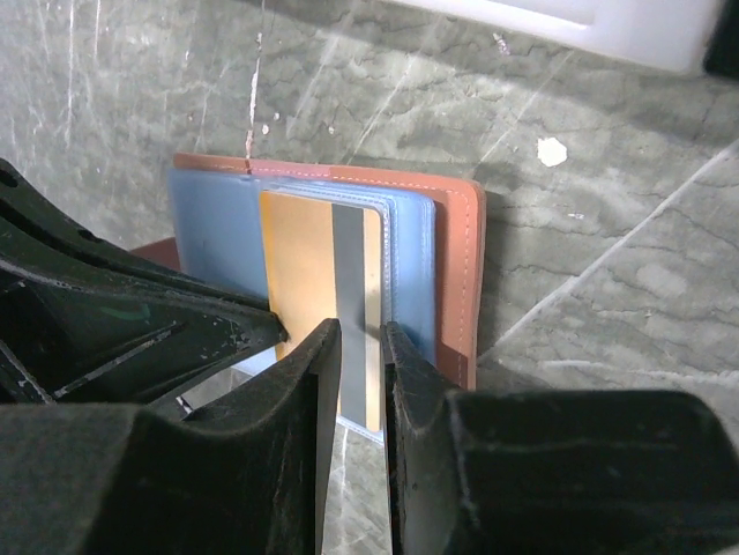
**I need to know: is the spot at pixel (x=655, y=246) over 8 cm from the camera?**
Yes.

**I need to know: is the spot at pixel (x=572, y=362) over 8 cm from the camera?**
Yes.

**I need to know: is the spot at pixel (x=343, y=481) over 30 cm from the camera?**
No.

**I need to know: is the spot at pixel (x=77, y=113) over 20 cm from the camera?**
Yes.

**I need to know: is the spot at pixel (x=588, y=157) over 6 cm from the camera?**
Yes.

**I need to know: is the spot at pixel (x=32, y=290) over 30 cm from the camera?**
No.

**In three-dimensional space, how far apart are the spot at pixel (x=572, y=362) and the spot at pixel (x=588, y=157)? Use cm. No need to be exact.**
Between the spot at pixel (x=572, y=362) and the spot at pixel (x=588, y=157), the distance is 5 cm.

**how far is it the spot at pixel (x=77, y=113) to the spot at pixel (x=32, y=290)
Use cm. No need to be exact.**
The spot at pixel (x=77, y=113) and the spot at pixel (x=32, y=290) sit about 19 cm from each other.

